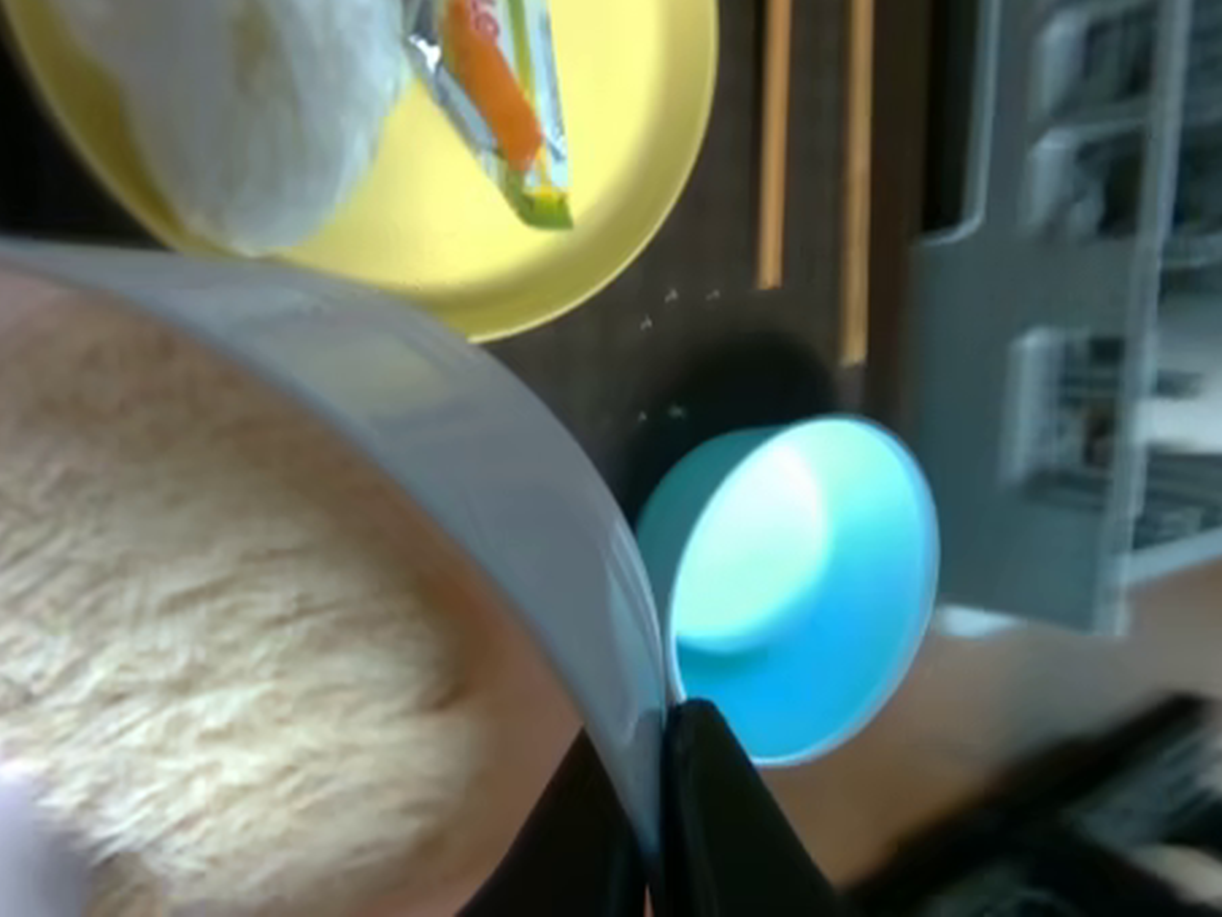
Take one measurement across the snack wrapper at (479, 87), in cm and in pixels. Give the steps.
Real size ~ 3.5 cm
Opposite edges: (431, 93), (554, 78)
Size in pixels = sqrt((554 - 431)**2 + (93 - 78)**2) = 124 px
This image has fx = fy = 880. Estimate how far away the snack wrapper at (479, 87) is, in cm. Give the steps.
Depth = focal length * real size / size in pixels = 880 * 3.5 / 124 = 24.8 cm
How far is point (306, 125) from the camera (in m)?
0.207
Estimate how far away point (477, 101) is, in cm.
23.8
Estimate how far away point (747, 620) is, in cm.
34.2
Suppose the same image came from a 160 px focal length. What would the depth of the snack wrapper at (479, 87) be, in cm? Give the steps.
Depth = focal length * real size / size in pixels = 160 * 3.5 / 124 = 4.5 cm
